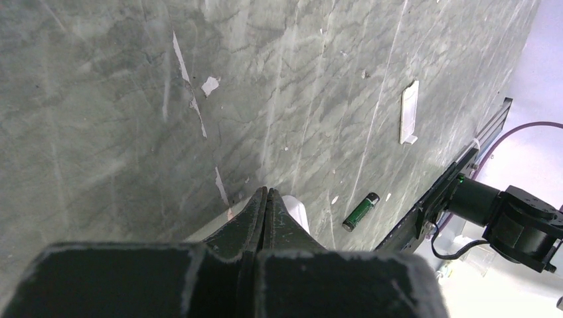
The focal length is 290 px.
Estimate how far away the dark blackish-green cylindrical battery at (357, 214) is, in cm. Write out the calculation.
Physical span ~ 4.3 cm
Opposite edges: (345, 229), (376, 194)
Span in the image = sqrt((376 - 345)**2 + (229 - 194)**2) = 47 px
Depth = focal length * physical span / span in the image = 290 * 4.3 / 47 = 26.5 cm
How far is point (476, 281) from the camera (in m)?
0.87
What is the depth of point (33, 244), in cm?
9.3
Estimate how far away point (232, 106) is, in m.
0.13
